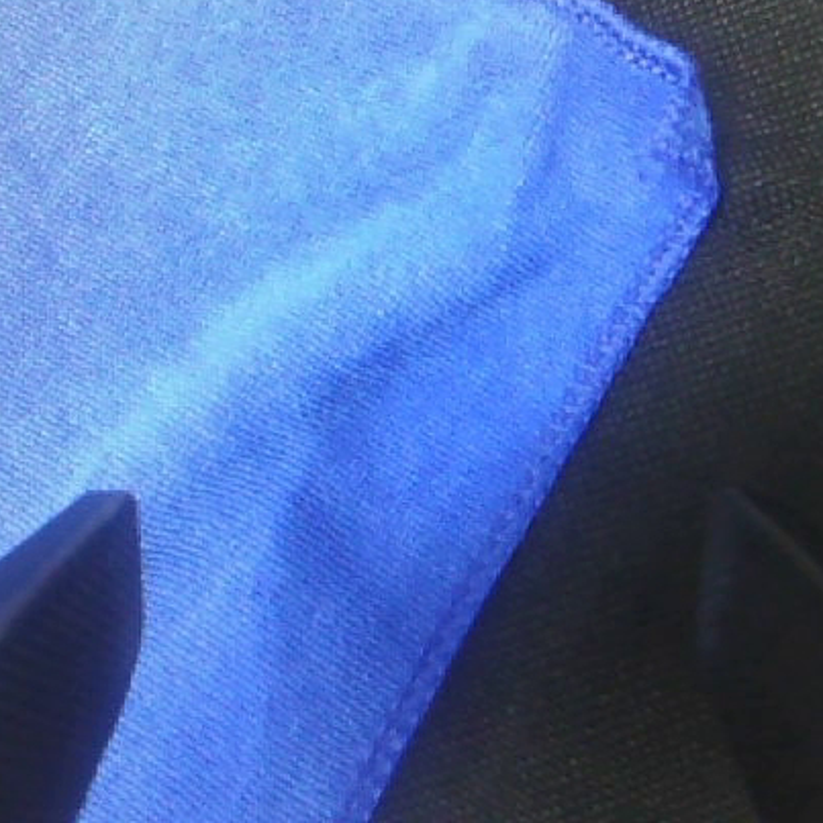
Prompt: How far is the royal-blue fuzzy rectangular microfibre towel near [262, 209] beyond where the jaws currently end, along the gripper axis? Round it.
Response: 6 cm

Prompt: Operator question: is the royal-blue fuzzy rectangular microfibre towel to the gripper's left in this view?
Response: Yep

Prompt: In the wrist cam, what up/down offset separates the end effector's pointing axis from the royal-blue fuzzy rectangular microfibre towel? Round it.
Response: Up by 3 cm

